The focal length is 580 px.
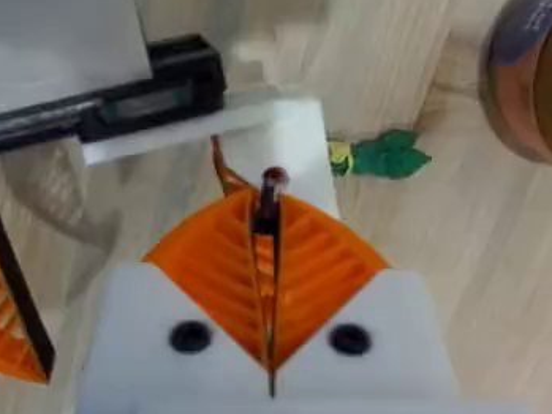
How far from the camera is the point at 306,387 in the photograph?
126 mm

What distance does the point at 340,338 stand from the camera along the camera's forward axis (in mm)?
141

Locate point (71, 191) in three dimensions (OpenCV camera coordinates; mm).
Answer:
(-139, -10, 388)

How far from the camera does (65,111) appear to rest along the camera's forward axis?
0.180m

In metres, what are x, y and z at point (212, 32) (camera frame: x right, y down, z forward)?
(-0.041, -0.112, 0.366)

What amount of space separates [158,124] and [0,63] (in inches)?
2.24

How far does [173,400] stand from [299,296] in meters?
0.049

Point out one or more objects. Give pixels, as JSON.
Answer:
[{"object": "screw", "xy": [271, 185]}]

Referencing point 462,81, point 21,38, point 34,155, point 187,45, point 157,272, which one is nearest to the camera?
point 21,38

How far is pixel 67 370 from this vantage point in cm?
43.4

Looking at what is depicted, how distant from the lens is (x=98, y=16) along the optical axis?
5.31 inches

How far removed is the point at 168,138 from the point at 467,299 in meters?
0.350

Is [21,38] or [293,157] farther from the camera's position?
[293,157]

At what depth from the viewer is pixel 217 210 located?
181 mm

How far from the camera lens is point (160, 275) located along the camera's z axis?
15.8 centimetres

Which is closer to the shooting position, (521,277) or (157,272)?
(157,272)

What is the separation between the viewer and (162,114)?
7.45 inches

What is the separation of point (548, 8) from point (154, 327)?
316 mm
